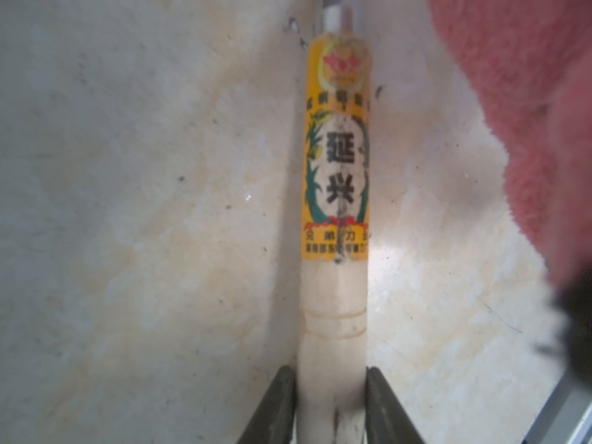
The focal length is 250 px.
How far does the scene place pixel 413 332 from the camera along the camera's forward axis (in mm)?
100

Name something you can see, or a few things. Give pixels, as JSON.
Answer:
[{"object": "rag", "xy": [558, 127]}]

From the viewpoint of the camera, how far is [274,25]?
8.5cm

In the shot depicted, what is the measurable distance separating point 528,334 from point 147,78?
18.9 centimetres

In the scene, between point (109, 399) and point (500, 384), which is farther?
point (500, 384)

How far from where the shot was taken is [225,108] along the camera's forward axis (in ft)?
0.276

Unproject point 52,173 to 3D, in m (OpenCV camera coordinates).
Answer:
(-0.068, -0.012, 0.078)

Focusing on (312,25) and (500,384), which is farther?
(500,384)

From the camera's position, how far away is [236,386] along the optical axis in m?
0.089

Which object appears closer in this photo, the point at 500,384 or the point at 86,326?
the point at 86,326

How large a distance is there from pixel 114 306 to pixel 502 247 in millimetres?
155

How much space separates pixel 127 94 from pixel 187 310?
64 millimetres

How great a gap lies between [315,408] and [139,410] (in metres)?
0.058

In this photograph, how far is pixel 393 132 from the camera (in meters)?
0.094

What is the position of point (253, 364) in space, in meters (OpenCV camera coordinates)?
(-0.015, 0.048, 0.089)

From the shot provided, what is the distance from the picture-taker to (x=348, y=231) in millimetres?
76

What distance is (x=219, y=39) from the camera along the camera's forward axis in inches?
3.26

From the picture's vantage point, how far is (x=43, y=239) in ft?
0.258
